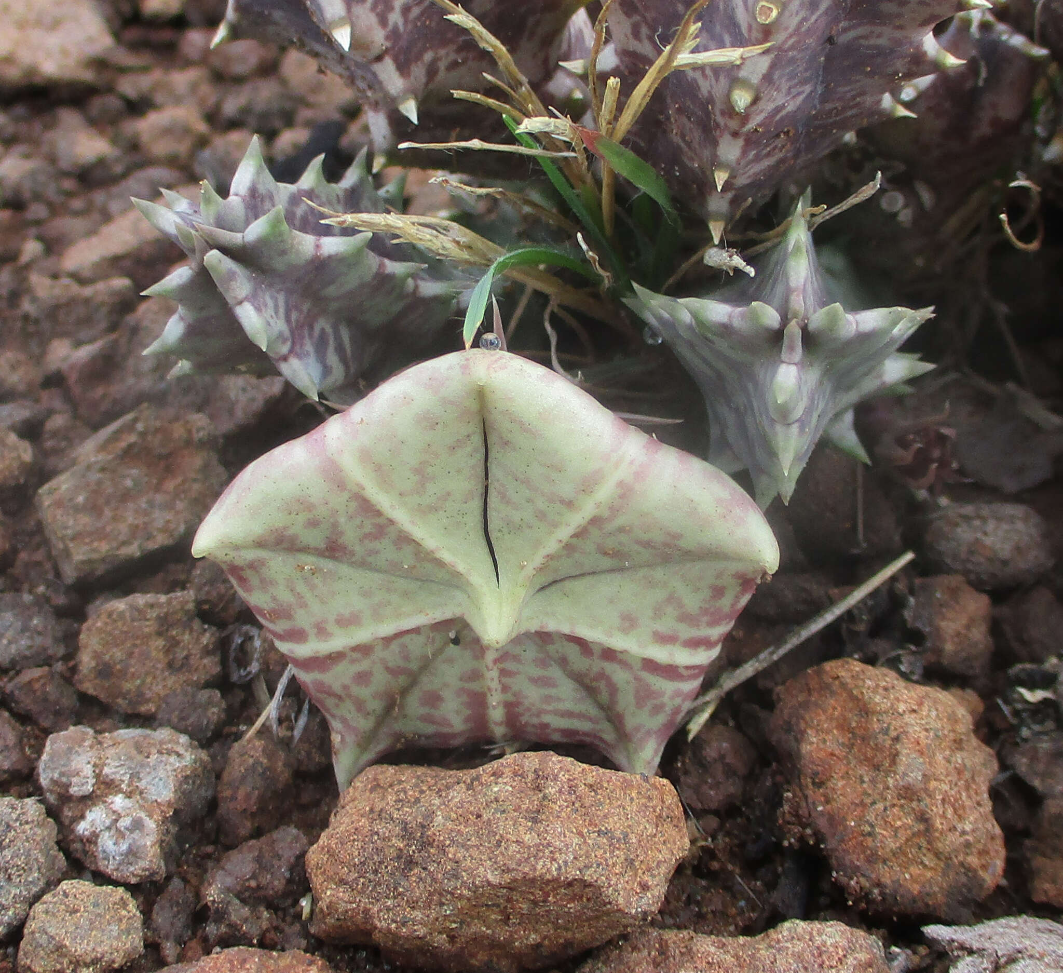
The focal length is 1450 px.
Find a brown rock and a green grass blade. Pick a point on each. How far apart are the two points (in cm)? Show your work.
Brown rock: at (891, 789), depth: about 13.3 cm
Green grass blade: at (504, 266), depth: about 12.9 cm
Difference in the image plane: about 5.9 cm
Depth difference = 13.3 - 12.9 = 0.4 cm
Straight-line distance = sqrt(difference in the image plane^2 + depth difference^2) = sqrt(5.9^2 + 0.4^2) = 5.9 cm
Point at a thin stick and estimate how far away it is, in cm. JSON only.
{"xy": [787, 645], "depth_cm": 14.9}
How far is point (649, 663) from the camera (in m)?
0.128
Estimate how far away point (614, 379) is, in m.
0.145
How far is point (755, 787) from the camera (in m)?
0.144
